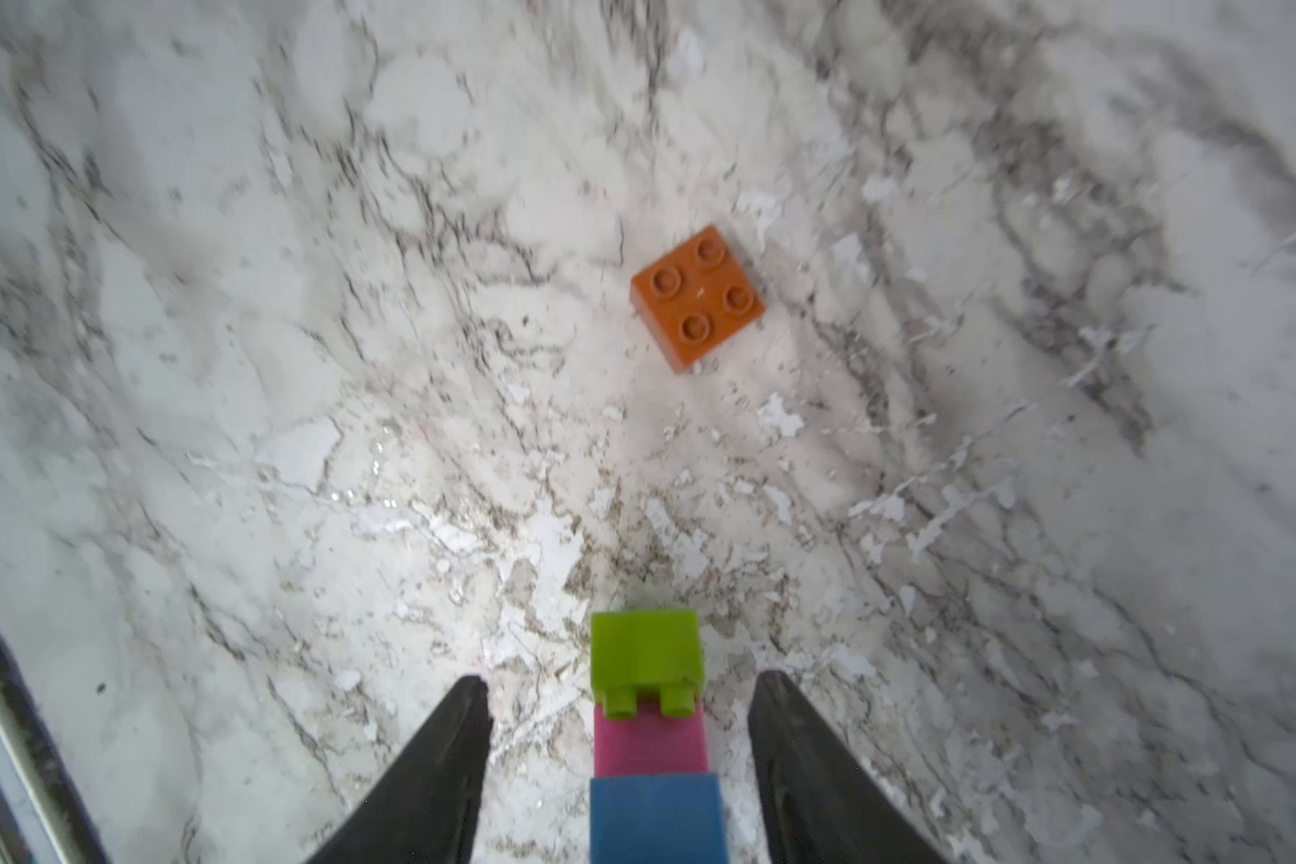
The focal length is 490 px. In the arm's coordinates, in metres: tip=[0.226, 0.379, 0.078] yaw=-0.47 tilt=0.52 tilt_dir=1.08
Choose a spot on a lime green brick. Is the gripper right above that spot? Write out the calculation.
Lime green brick: pixel (645, 646)
Spot straight below the gripper: (609, 627)
Gap right in the image ≈ 0.011 m
Gap up in the image ≈ -0.004 m
Image right, in the arm's axes = (cos(yaw), sin(yaw)) = (cos(-0.47), sin(-0.47)) = (0.892, -0.453)
Image up, in the arm's axes = (-sin(yaw), cos(yaw)) = (0.453, 0.892)
Move = gap right * image right + gap up * image up = 0.011 * (0.892, -0.453) + (-0.004) * (0.453, 0.892) = (0.008, -0.009) m
New position = tip + move = (0.226, 0.379) + (0.008, -0.009) = (0.234, 0.370) m
Length of the move = sqrt(0.008^2 + (-0.009)^2) = 0.012 m
Lined up (within 0.02 m)? 0.012 < 0.02, so yes
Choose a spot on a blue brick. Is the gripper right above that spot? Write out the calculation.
Blue brick: pixel (655, 817)
Spot straight below the gripper: (609, 627)
Gap right in the image ≈ 0.011 m
Gap up in the image ≈ -0.033 m
Image right, in the arm's axes = (cos(yaw), sin(yaw)) = (cos(-0.47), sin(-0.47)) = (0.892, -0.453)
Image up, in the arm's axes = (-sin(yaw), cos(yaw)) = (0.453, 0.892)
Move = gap right * image right + gap up * image up = 0.011 * (0.892, -0.453) + (-0.033) * (0.453, 0.892) = (-0.005, -0.034) m
New position = tip + move = (0.226, 0.379) + (-0.005, -0.034) = (0.221, 0.345) m
Length of the move = sqrt((-0.005)^2 + (-0.034)^2) = 0.034 m
Lined up (within 0.02 m)? 0.034 >= 0.02, so no
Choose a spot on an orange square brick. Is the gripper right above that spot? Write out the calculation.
Orange square brick: pixel (693, 295)
Spot straight below the gripper: (609, 627)
Gap right in the image ≈ 0.027 m
Gap up in the image ≈ 0.093 m
Image right, in the arm's axes = (cos(yaw), sin(yaw)) = (cos(-0.47), sin(-0.47)) = (0.892, -0.453)
Image up, in the arm's axes = (-sin(yaw), cos(yaw)) = (0.453, 0.892)
Move = gap right * image right + gap up * image up = 0.027 * (0.892, -0.453) + 0.093 * (0.453, 0.892) = (0.066, 0.071) m
New position = tip + move = (0.226, 0.379) + (0.066, 0.071) = (0.292, 0.450) m
Length of the move = sqrt(0.066^2 + 0.071^2) = 0.097 m
Lined up (within 0.02 m)? 0.097 >= 0.02, so no
